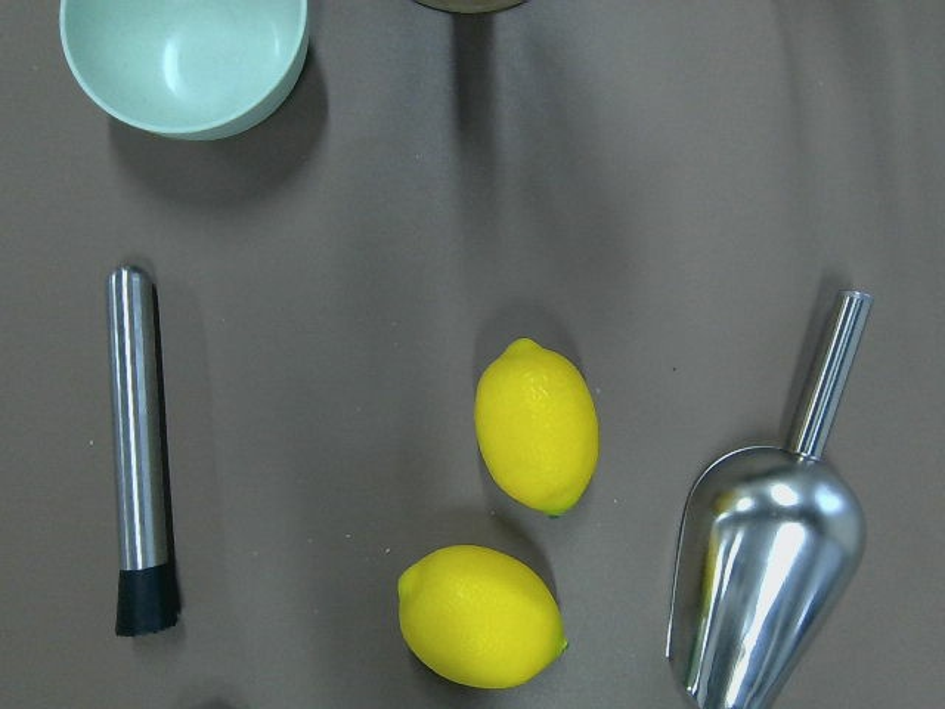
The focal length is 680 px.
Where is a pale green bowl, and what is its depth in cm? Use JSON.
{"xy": [192, 70], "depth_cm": 41.2}
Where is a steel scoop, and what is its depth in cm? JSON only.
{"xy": [770, 550], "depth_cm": 36.2}
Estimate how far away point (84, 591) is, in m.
0.399
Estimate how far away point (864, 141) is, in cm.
40.0
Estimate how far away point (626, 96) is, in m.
0.407
